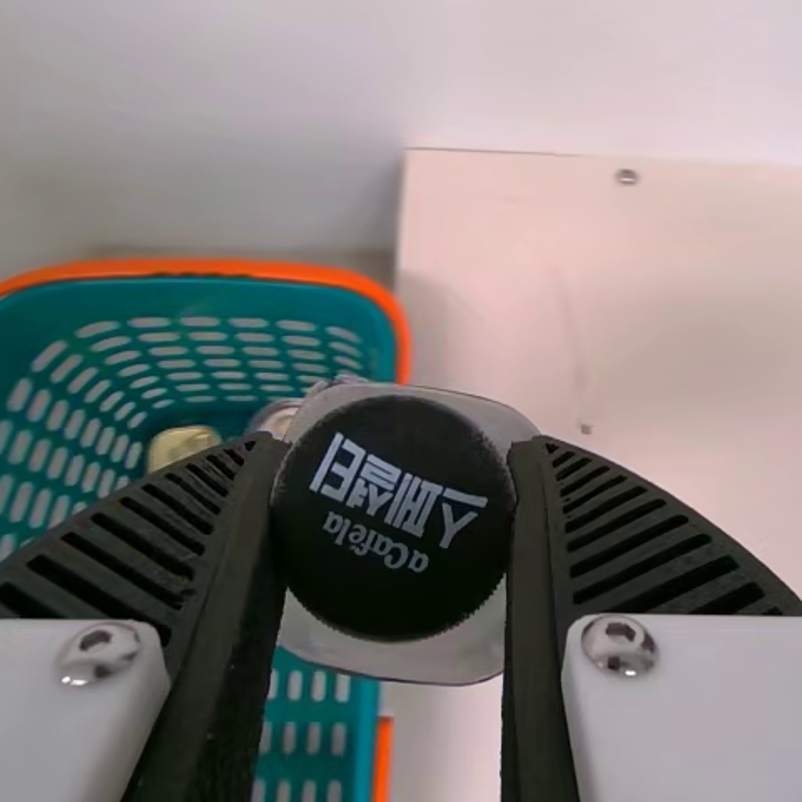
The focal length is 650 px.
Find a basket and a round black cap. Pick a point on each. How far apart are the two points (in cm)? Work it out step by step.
Basket: at (52, 376), depth ~ 43.9 cm
Round black cap: at (393, 497), depth ~ 10.3 cm
Offset across the image ~ 26.1 cm
Depth offset = 43.9 - 10.3 = 33.6 cm
Total distance = sqrt(offset across the image**2 + depth offset**2) = sqrt(26.1**2 + 33.6**2) = 42.5 cm
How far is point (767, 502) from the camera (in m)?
0.41
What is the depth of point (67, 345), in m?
0.44
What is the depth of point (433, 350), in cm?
44.4
